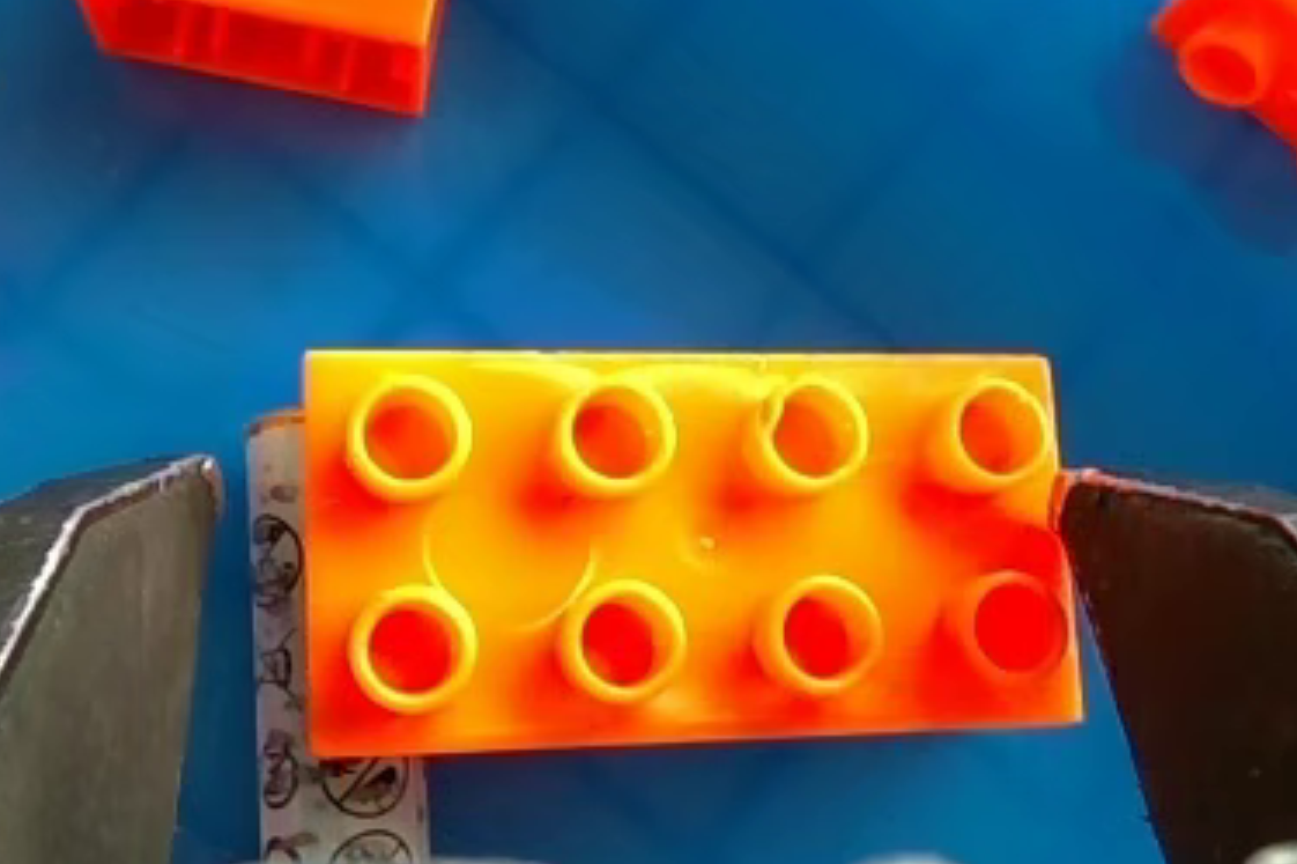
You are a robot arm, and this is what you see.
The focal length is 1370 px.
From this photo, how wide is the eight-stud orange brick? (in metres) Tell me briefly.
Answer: The true width of the eight-stud orange brick is 0.029 m.
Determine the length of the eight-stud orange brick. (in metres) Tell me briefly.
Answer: The physical length of the eight-stud orange brick comes to roughly 0.059 m.
